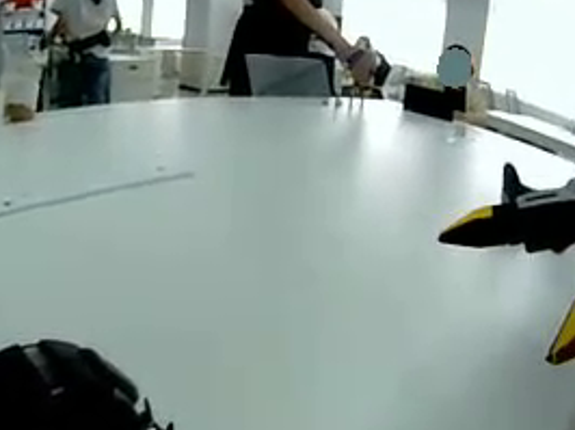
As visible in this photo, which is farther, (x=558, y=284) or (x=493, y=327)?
(x=558, y=284)

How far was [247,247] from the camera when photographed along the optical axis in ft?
1.560

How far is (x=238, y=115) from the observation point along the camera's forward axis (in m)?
1.219

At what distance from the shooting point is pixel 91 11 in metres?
2.584

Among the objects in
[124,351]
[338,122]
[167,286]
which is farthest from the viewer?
[338,122]

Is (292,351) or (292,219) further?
(292,219)

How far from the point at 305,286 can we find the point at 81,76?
2.795 meters

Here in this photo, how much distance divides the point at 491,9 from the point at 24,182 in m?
5.735

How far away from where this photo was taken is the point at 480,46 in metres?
4.972

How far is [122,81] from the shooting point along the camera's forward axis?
137.36 inches

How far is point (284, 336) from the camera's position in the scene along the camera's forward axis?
0.342m

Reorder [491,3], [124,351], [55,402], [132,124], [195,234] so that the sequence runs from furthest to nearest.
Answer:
[491,3] > [132,124] > [195,234] > [124,351] > [55,402]

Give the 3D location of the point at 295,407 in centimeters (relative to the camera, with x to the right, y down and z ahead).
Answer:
(0.7, 12.2, 27.3)

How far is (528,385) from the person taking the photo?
0.319 metres

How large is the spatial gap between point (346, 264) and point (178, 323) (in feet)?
0.660

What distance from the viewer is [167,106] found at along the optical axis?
123.1cm

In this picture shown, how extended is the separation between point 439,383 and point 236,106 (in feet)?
3.833

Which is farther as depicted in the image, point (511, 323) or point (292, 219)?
point (292, 219)

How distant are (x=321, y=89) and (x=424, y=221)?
134.0cm

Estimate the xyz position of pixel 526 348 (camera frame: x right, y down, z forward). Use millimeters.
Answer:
(226, 115, 369)

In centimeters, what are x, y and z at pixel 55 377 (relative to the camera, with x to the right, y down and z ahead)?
(-8.5, 5.9, 14.5)

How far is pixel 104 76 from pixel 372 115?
1993 millimetres

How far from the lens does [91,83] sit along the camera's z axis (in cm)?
271.8
